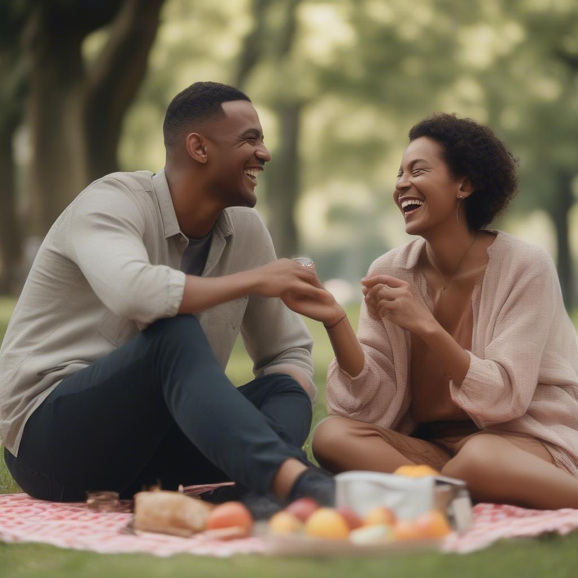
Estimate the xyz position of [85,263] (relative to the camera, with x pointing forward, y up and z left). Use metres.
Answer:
(3.57, 0.09, 0.76)

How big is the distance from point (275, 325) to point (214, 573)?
178 cm

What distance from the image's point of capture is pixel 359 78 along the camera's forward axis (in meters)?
19.8

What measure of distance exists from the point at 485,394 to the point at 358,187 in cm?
2575

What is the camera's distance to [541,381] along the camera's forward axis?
4016 mm

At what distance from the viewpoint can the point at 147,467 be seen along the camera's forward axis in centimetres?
399

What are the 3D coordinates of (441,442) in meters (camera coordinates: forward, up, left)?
(4.24, -0.68, -0.67)

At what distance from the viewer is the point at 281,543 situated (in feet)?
9.16

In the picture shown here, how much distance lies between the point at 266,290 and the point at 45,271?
0.95m

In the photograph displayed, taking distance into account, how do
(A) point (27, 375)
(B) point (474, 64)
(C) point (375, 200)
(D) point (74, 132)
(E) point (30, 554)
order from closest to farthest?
(E) point (30, 554) → (A) point (27, 375) → (D) point (74, 132) → (B) point (474, 64) → (C) point (375, 200)

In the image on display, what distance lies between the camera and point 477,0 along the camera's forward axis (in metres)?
18.5

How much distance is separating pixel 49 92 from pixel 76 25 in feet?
3.55

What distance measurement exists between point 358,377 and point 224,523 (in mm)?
1229

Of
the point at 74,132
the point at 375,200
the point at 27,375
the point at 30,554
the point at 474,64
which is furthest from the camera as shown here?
the point at 375,200

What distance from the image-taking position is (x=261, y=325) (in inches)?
169

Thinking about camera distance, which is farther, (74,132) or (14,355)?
(74,132)

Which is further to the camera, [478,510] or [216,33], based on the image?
[216,33]

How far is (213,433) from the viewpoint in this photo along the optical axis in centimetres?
317

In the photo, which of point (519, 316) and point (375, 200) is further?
point (375, 200)

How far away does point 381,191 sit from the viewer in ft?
114

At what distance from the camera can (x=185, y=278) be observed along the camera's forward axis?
3.40 metres

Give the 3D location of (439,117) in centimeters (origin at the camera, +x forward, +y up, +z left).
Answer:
(441, 79, -70)

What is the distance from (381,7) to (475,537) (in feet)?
56.1
